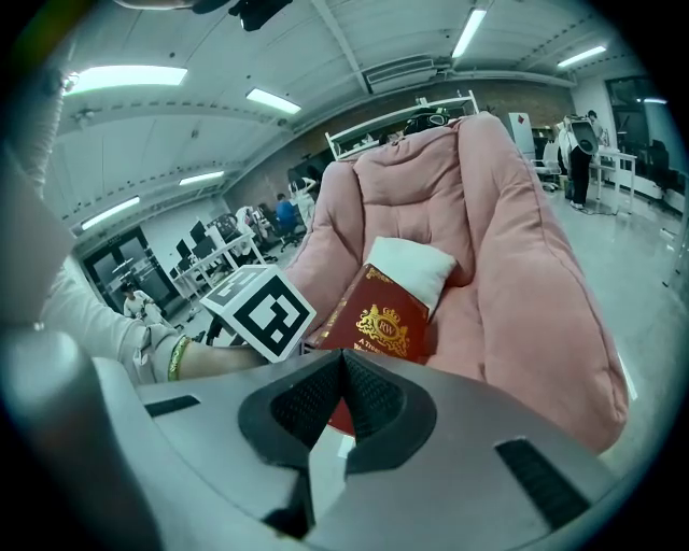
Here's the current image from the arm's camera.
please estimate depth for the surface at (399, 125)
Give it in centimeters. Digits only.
244.2

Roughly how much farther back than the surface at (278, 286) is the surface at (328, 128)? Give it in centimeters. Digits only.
273.9

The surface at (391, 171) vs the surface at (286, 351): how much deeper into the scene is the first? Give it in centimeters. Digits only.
34.7

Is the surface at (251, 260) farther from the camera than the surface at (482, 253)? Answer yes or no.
yes

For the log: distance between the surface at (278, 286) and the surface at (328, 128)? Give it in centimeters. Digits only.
421.9

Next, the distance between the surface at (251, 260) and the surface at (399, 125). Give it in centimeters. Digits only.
390.3

